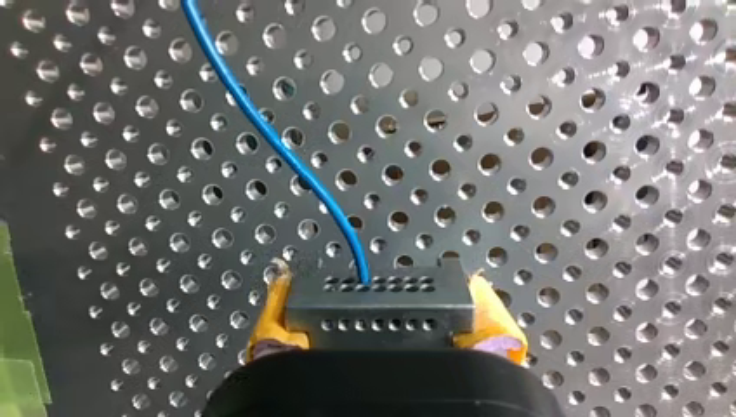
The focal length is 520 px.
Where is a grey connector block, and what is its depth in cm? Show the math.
Location: (405, 311)
Edge pixels: (286, 315), (471, 302)
Apparent size = sqrt((471 - 286)**2 + (315 - 302)**2) = 185 px
Real size ~ 4.3 cm
Distance from the camera = focal length * real size / apparent size = 520 * 4.3 / 185 = 12.1 cm
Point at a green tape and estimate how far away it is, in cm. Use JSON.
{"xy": [23, 384], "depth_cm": 26.9}
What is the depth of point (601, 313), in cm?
22.7
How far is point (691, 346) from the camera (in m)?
0.227
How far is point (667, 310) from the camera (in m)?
0.226
